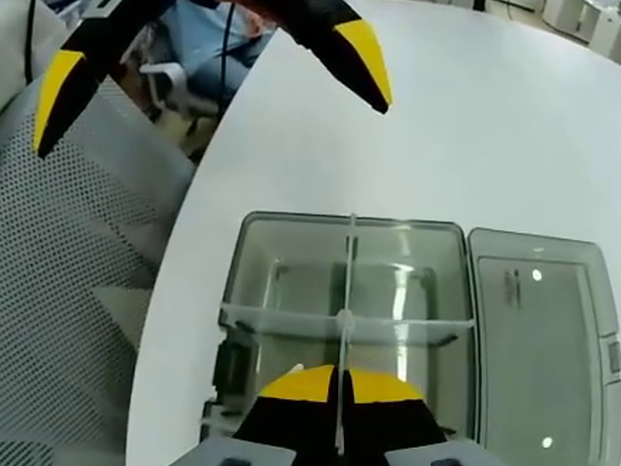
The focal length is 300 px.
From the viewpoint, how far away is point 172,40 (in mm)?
819

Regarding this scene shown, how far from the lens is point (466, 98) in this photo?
269mm

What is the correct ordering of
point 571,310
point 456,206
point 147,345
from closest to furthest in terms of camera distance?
point 571,310 < point 147,345 < point 456,206

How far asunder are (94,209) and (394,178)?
0.226 m

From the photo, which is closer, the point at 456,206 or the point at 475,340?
the point at 475,340

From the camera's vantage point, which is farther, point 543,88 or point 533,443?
point 543,88

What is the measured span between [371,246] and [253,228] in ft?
0.212

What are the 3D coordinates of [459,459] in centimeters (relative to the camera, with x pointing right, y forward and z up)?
(3.2, 4.7, -5.1)

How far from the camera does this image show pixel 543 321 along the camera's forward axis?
12.6 centimetres

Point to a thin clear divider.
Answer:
(347, 290)

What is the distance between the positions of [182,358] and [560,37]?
0.912m

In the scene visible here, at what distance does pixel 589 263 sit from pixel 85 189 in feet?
1.146

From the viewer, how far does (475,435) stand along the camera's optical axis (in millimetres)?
91

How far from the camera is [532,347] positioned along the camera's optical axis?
4.73 inches

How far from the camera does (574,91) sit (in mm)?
284

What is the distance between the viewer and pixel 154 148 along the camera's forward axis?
21.6 cm

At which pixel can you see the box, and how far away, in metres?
(269, 272), 0.185 metres

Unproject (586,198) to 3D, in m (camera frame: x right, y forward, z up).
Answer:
(0.252, 0.189, 0.033)

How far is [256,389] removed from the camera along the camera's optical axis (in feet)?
0.493
